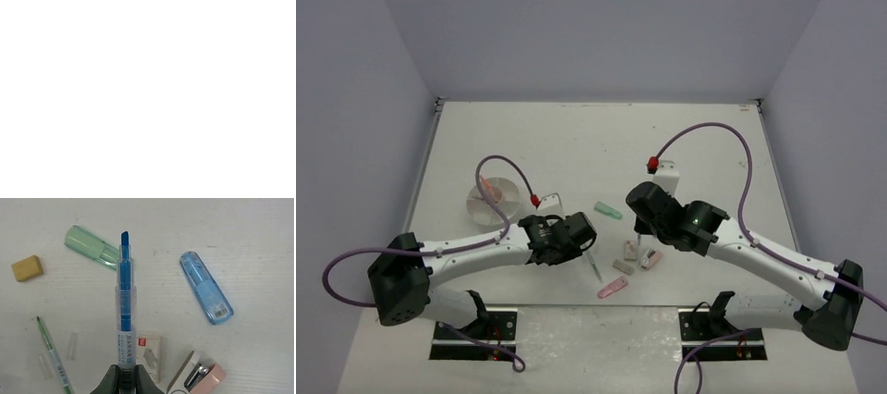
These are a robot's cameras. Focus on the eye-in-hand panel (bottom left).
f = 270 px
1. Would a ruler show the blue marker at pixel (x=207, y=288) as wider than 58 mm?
no
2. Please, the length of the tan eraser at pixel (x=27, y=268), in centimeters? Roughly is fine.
My estimate is 4 cm.
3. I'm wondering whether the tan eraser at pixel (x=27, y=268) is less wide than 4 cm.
yes
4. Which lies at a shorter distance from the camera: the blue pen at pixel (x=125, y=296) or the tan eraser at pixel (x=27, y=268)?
The blue pen, I think.
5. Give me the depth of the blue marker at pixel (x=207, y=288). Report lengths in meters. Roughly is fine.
0.29 m, roughly.
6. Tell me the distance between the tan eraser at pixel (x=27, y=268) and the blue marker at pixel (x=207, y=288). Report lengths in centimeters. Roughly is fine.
That's roughly 21 cm.
